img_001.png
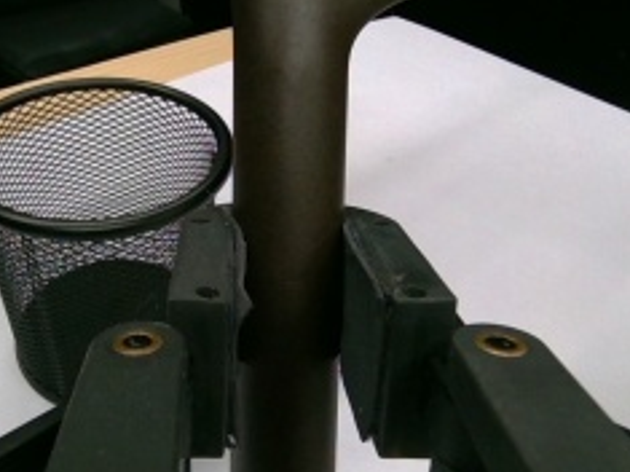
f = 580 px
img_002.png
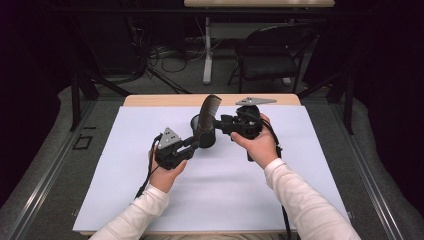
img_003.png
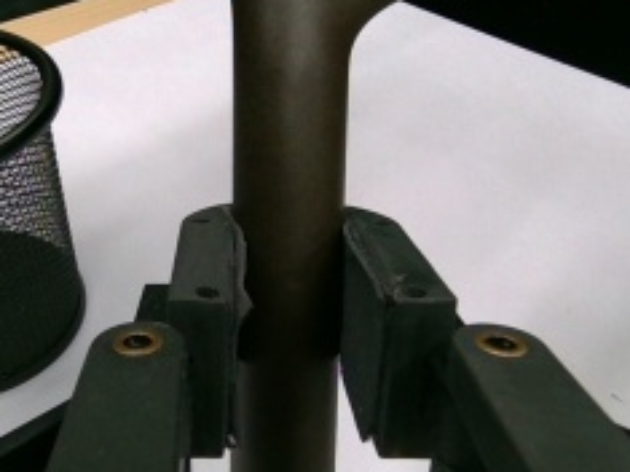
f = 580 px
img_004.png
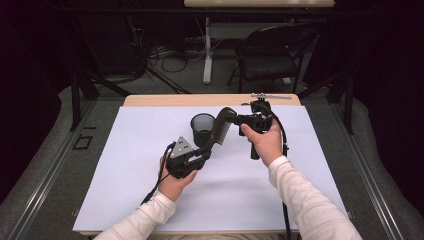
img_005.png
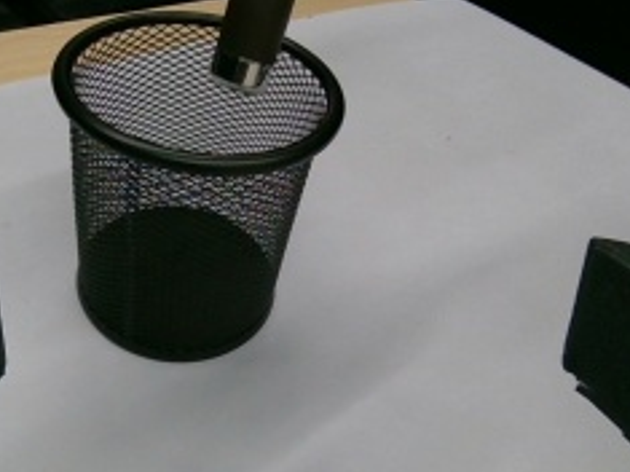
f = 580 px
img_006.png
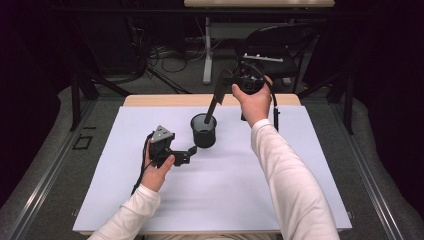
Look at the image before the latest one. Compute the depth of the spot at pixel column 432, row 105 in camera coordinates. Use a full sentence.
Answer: The spot at pixel column 432, row 105 has a depth from the camera of 0.409 m.
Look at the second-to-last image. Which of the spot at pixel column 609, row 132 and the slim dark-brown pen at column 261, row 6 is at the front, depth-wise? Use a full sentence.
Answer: Between the spot at pixel column 609, row 132 and the slim dark-brown pen at column 261, row 6, the one more in the foreground is the slim dark-brown pen at column 261, row 6.
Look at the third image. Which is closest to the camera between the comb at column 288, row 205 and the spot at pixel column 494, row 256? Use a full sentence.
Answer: Of the comb at column 288, row 205 and the spot at pixel column 494, row 256, the lower depth value goes to the comb at column 288, row 205.
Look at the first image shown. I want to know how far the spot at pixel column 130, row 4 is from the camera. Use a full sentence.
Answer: Looking through the camera, the spot at pixel column 130, row 4 is about 1.082 m away.
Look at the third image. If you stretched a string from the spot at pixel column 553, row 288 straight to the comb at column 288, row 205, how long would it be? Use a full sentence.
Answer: The Euclidean distance from the spot at pixel column 553, row 288 to the comb at column 288, row 205 measures 0.229 m.
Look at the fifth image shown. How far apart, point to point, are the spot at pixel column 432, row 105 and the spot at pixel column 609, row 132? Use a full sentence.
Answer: The real-world distance between the spot at pixel column 432, row 105 and the spot at pixel column 609, row 132 is approximately 0.133 m.
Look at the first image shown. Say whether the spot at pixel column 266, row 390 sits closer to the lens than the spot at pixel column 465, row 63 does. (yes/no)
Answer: Yes
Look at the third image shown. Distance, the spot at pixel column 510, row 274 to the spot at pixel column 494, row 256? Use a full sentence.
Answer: The vector from the spot at pixel column 510, row 274 to the spot at pixel column 494, row 256 has a length of 0.013 m.
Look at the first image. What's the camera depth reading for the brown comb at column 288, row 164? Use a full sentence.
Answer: The camera is separated from the brown comb at column 288, row 164 by 0.084 m.
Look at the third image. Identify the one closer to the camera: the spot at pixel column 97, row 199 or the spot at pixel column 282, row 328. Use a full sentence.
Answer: Of the two, the spot at pixel column 97, row 199 and the spot at pixel column 282, row 328, the one nearest the camera is the spot at pixel column 282, row 328.
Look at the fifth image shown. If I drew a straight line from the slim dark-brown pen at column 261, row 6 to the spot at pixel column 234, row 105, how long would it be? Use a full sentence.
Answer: Going straight from the slim dark-brown pen at column 261, row 6 to the spot at pixel column 234, row 105 covers 0.074 m.
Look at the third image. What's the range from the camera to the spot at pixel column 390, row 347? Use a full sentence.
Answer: The spot at pixel column 390, row 347 is at a depth of 0.078 m.
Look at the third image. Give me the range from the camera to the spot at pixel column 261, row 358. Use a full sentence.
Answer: The distance from the camera to the spot at pixel column 261, row 358 is 0.091 m.
